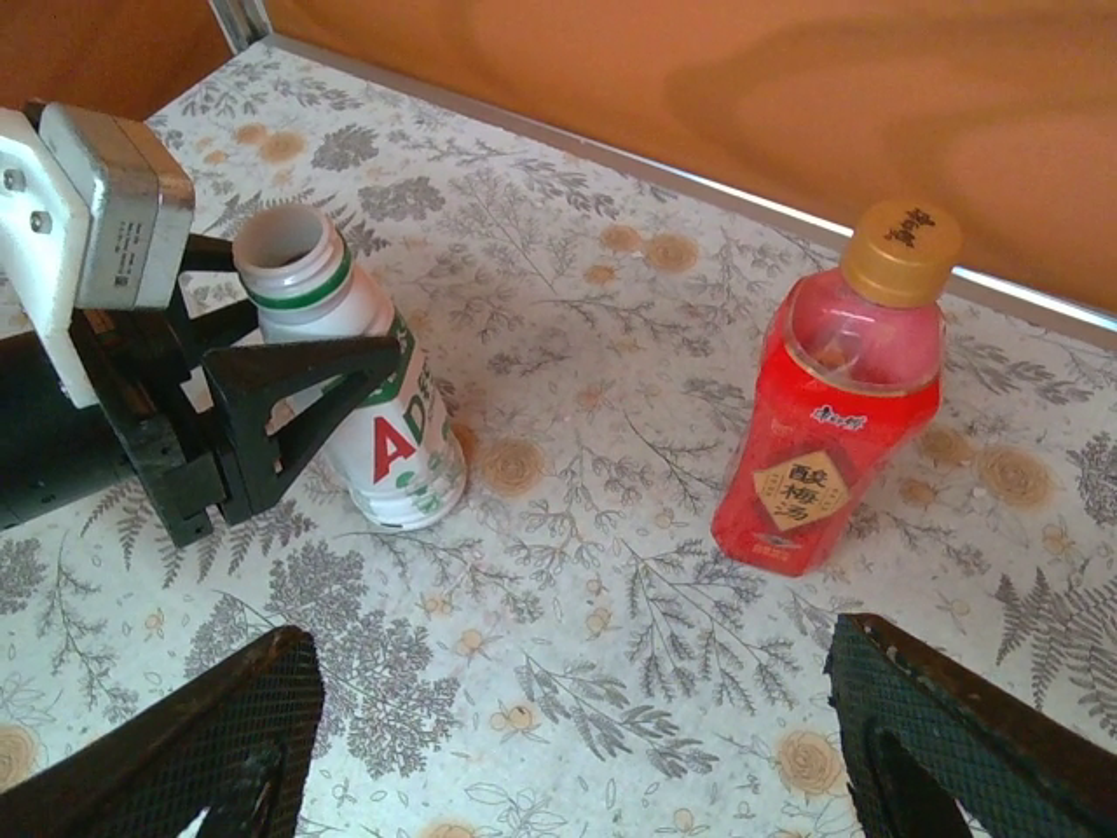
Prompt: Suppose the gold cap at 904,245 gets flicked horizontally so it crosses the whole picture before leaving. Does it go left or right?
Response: Left.

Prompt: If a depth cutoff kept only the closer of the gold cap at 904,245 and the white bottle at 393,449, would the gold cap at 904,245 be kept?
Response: Yes.

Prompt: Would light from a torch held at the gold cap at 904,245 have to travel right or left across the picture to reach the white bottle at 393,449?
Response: Left.

